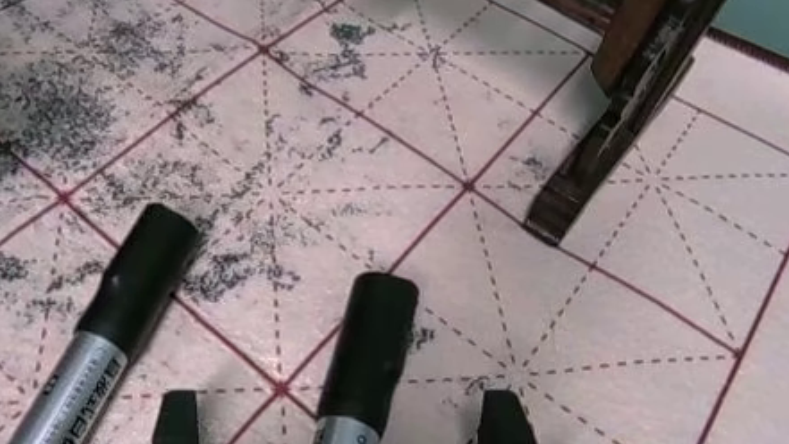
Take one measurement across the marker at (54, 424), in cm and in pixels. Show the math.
True size ≈ 1.6 cm
Edge pixels: (30, 410), (83, 441)
Size in the image = √((83 − 30)² + (441 − 410)²) = 61 px
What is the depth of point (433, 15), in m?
0.31
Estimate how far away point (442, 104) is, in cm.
27.5
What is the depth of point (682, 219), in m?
0.25
